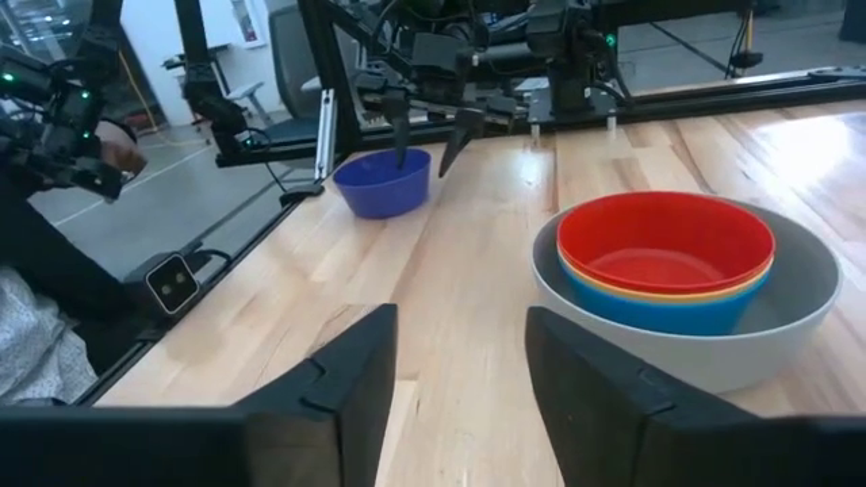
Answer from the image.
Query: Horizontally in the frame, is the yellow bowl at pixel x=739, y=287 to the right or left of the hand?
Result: right
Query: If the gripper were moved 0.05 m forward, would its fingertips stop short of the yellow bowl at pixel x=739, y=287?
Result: yes
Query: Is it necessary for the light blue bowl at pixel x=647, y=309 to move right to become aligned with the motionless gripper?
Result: no
